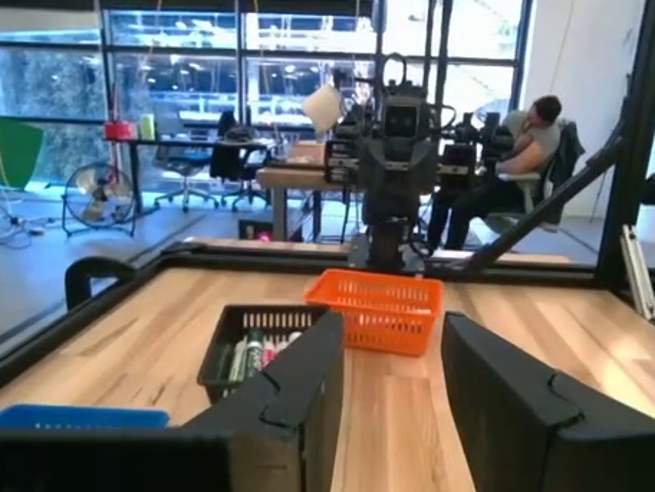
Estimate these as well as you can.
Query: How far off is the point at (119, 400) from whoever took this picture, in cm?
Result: 42.8 centimetres
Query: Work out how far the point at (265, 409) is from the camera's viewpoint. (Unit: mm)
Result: 62 millimetres
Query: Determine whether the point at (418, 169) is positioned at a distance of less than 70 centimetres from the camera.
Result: Yes
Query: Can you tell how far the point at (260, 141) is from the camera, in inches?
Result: 170.7 inches
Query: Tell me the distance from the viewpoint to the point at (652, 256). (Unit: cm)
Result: 330.7 centimetres
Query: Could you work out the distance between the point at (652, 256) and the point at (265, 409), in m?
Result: 4.055 metres
